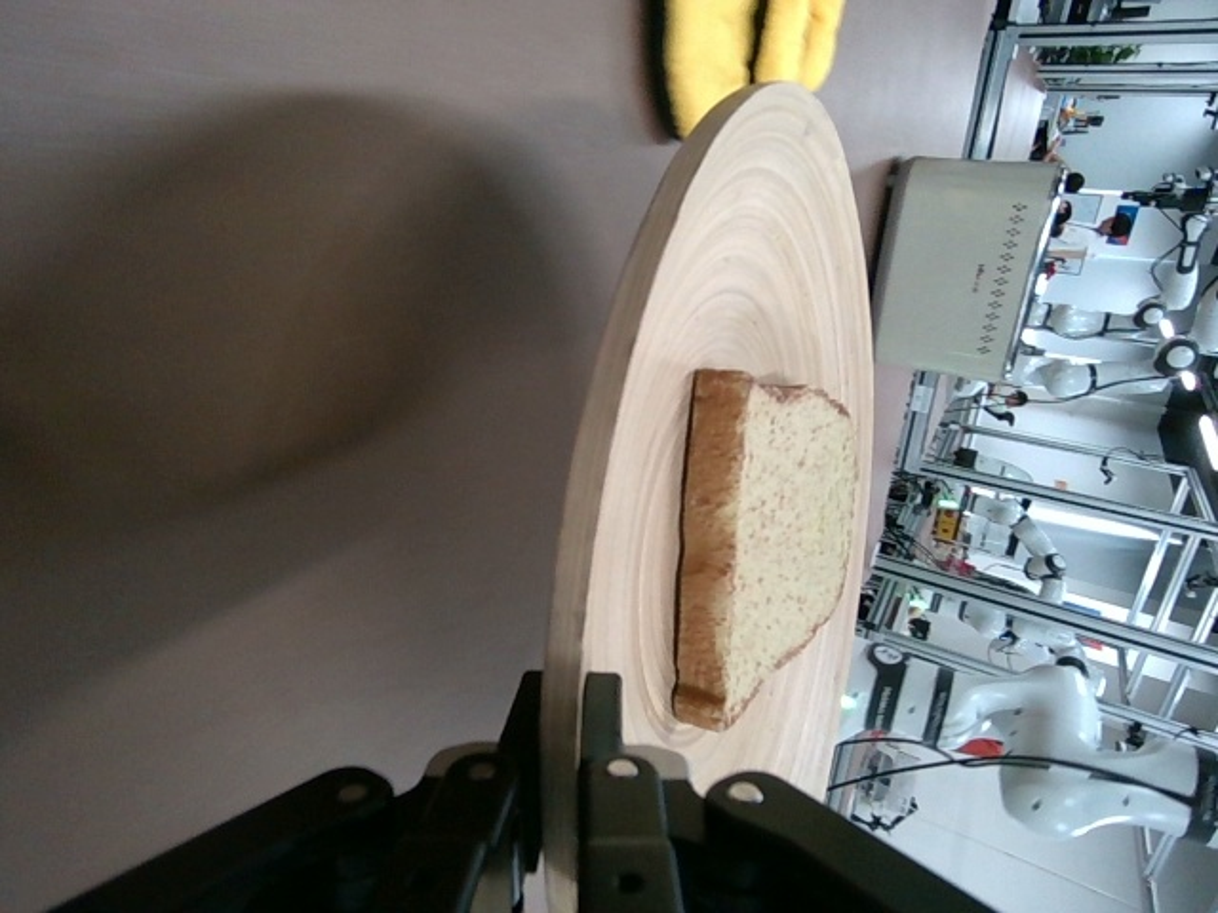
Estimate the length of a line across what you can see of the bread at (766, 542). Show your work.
Real size ≈ 10.7 cm
Endpoints: (756, 694), (777, 385)
Size in the image = √((777 − 756)² + (694 − 385)²) = 310 px
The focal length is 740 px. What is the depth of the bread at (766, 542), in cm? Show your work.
Depth = focal length × real size / size in the image = 740 × 10.7 / 310 = 25.5 cm
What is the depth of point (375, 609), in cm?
25.8
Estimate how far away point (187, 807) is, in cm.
20.7
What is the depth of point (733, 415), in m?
0.219
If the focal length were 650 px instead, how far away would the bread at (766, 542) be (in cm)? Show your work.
Depth = focal length × real size / size in the image = 650 × 10.7 / 310 = 22.4 cm
